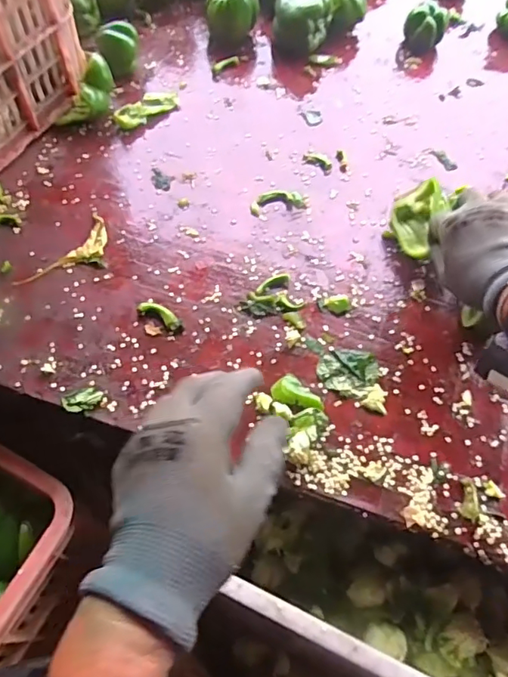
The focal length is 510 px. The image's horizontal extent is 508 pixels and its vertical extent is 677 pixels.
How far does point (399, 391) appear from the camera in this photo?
1.566 ft

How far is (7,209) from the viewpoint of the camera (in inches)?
22.45

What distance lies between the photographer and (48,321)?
0.508 m

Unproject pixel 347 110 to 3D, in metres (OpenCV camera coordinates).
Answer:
(0.123, -0.300, 0.673)

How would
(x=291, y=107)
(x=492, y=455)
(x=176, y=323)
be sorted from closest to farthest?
(x=492, y=455) < (x=176, y=323) < (x=291, y=107)

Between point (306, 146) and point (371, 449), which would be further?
point (306, 146)

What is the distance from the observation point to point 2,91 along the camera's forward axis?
1.858 feet

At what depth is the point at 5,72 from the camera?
0.562 metres

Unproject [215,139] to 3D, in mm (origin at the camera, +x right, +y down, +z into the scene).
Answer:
(-49, -250, 641)

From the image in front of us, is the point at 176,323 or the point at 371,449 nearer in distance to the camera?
the point at 371,449

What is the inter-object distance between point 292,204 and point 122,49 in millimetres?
311

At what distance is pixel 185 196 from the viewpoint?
23.33 inches

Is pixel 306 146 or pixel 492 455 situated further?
pixel 306 146

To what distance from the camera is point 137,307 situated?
0.511 meters

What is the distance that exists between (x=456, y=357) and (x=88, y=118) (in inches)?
20.68

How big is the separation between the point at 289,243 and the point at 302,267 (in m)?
0.036

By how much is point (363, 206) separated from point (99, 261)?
30.3 cm

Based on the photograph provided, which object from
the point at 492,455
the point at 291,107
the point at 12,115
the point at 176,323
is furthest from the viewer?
the point at 291,107

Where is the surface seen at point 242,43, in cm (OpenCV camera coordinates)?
(-1.6, -41.3, 71.5)

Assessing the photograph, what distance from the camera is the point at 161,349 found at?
0.494 meters

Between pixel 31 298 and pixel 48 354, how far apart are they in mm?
70

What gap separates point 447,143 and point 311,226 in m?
0.221

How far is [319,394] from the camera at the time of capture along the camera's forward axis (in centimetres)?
47.3
